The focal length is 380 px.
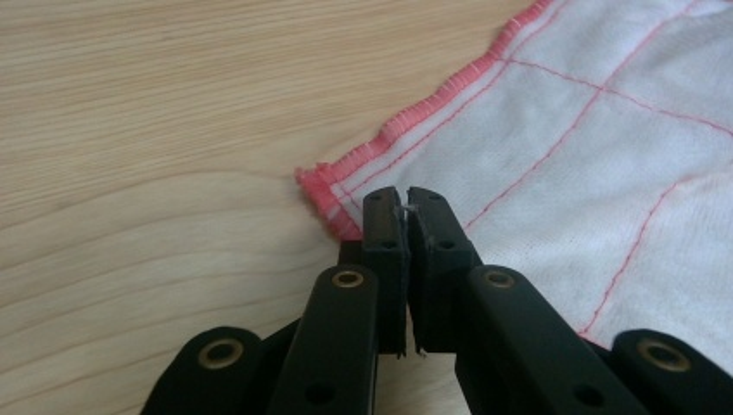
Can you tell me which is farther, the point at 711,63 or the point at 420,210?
the point at 711,63

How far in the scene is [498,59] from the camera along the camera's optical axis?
14.5cm

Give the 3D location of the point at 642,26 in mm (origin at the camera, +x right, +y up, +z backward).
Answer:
(118, 77, -158)

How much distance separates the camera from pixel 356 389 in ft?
0.155

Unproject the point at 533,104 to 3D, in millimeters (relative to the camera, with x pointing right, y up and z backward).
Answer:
(62, 38, -137)

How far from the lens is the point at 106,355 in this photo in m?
0.094

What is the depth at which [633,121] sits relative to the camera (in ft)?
0.453

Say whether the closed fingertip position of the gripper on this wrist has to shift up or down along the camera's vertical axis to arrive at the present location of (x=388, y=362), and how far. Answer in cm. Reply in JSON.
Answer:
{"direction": "down", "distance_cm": 3.5}

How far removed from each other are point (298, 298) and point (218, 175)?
0.151 feet

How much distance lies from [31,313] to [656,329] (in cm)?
17.2

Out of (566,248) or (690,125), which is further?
(690,125)

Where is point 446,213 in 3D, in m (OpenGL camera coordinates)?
(0.019, -0.002, -0.087)

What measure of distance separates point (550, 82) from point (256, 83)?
11.0 cm

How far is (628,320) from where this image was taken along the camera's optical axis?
109mm

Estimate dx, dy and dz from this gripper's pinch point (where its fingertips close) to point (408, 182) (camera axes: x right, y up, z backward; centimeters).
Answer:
(0.3, 1.5, -0.8)

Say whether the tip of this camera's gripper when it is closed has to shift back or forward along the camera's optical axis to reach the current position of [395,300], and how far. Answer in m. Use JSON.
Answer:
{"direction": "back", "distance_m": 0.037}

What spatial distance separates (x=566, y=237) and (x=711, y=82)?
3.98 inches

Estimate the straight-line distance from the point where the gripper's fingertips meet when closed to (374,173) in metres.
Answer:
0.021

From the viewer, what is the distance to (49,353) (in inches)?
3.67

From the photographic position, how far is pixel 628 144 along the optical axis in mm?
134

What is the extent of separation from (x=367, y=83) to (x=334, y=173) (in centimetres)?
3.9

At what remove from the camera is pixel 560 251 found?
4.55 inches

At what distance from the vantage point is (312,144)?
0.405 ft

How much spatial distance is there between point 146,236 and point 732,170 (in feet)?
0.646

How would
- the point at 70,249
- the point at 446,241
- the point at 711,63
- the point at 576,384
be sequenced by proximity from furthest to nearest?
the point at 711,63, the point at 70,249, the point at 446,241, the point at 576,384

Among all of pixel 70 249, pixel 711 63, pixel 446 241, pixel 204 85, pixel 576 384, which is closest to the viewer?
pixel 576 384

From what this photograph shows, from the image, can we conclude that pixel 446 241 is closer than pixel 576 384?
No
